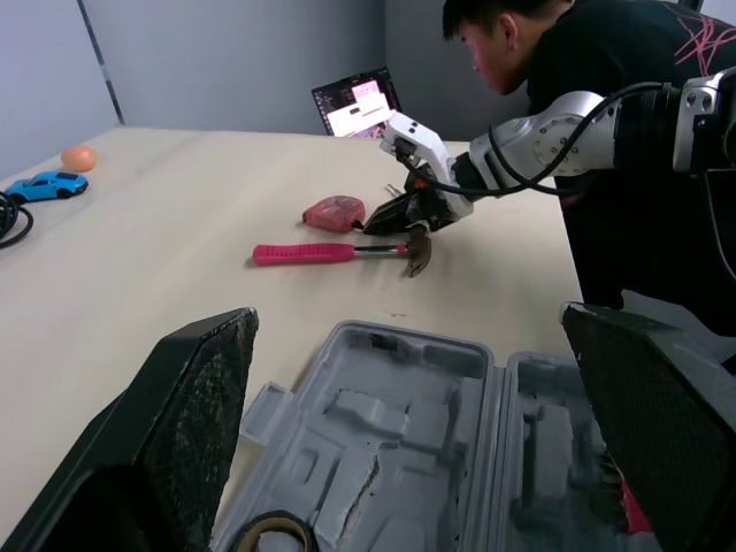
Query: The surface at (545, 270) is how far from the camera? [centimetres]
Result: Depth: 41.7 cm.
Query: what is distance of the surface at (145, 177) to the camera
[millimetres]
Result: Around 654 mm.
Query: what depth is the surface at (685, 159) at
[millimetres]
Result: 310 mm, roughly.
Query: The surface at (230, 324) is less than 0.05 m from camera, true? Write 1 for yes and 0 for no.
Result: 0
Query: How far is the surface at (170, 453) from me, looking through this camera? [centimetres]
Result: Estimated at 6.1 cm.
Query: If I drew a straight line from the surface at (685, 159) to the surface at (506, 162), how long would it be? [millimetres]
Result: roughly 128 mm
